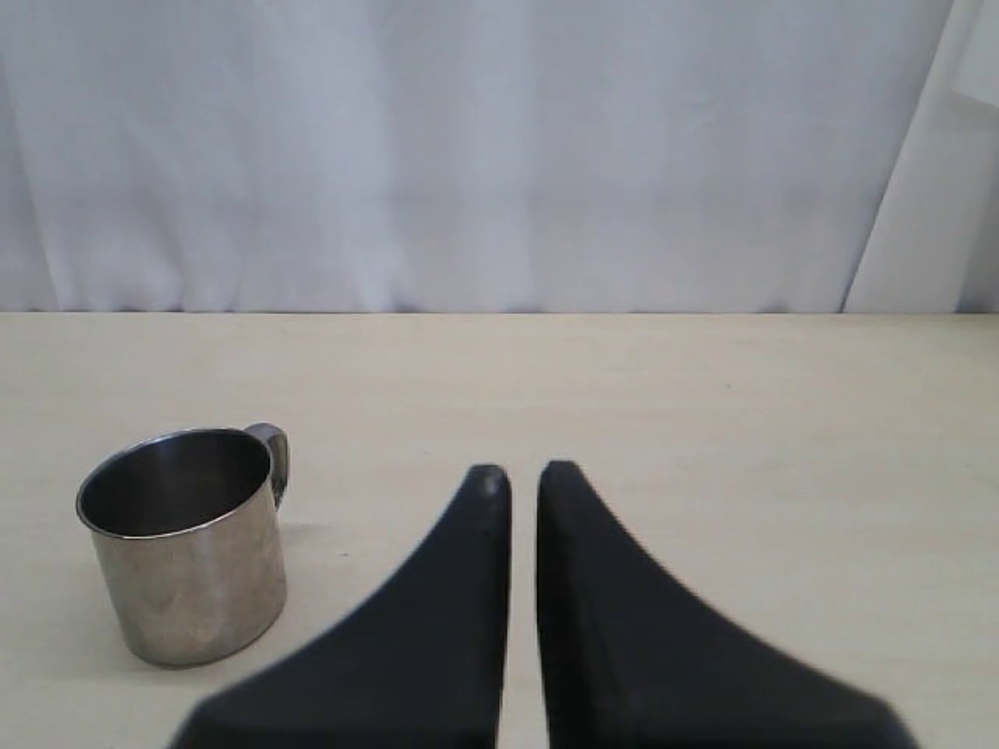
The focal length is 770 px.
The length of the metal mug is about 4.3 in.
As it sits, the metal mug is 3.2 in tall.
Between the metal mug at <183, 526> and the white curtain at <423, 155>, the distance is 14.6 in.
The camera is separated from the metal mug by 15.9 in.
